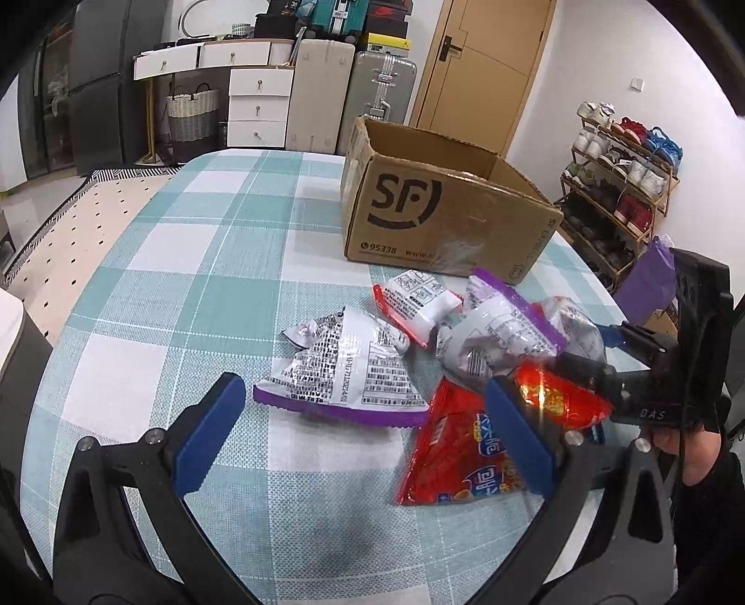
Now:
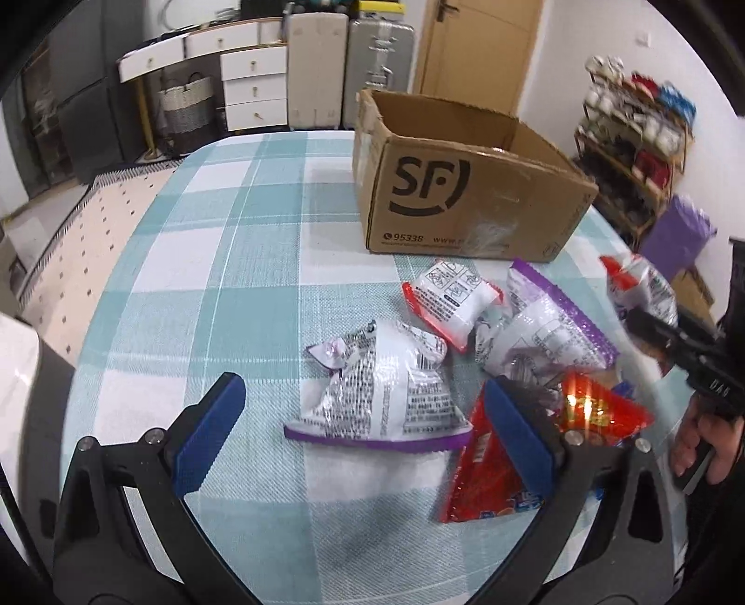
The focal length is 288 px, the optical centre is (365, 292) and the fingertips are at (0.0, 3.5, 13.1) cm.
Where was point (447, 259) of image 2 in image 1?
[417, 271]
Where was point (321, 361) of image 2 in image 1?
[294, 340]
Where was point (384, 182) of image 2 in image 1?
[365, 195]
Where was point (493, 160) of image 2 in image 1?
[462, 182]
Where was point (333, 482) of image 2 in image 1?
[294, 453]
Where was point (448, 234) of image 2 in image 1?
[420, 248]
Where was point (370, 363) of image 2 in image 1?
[337, 334]
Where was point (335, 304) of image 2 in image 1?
[312, 298]
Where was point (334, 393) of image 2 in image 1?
[302, 357]
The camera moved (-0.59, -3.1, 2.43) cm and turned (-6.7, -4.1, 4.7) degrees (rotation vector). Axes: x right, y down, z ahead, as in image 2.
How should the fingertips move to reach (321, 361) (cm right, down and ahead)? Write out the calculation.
In image 1: (294, 340)
Lens distortion: small
Without the rotation = (294, 340) rotated by (6.7, 4.1, -4.7) degrees = (319, 310)
Disparity in y = 310 - 361 = -51 px
Pixels from centre = 310 - 292 = 18 px
Depth = (focal length · move down - pixels from centre · move ahead) / disparity = (288 · (-3.1) - 18 · 2.43) / (-51) = (-892.8 - 43.74) / (-51) = -936.54 / (-51) = 18.4 cm
Right of the camera = (x - centre x) · depth / focal length = (321 - 365) · 18.4 / 288 = -2.8 cm
Down from the camera = (y - centre y) · depth / focal length = (361 - 292) · 18.4 / 288 = 4.4 cm
From the fingertips = (right, down, depth) - fingertips = (-2.8, 4.4, 18.4) - (0.0, 3.5, 13.1) = (-2.8, 0.9, 5.3) cm
Between the fingers? no
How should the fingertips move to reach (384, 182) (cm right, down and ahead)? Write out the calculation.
In image 1: (365, 195)
Lens distortion: small
Without the rotation = (365, 195) rotated by (6.7, 4.1, -4.7) degrees = (376, 155)
Disparity in y = 155 - 182 = -27 px
Pixels from centre = 155 - 292 = -137 px
Depth = (focal length · move down - pixels from centre · move ahead) / disparity = (288 · (-3.1) - (-137) · 2.43) / (-27) = (-892.8 - (-332.91)) / (-27) = -559.89 / (-27) = 20.7 cm
Right of the camera ≈ 1.5 cm
Down from the camera ≈ -8.4 cm
From the fingertips = (right, down, depth) - fingertips = (1.5, -8.4, 20.7) - (0.0, 3.5, 13.1) = (1.5, -11.9, 7.6) cm
Between the fingers? no
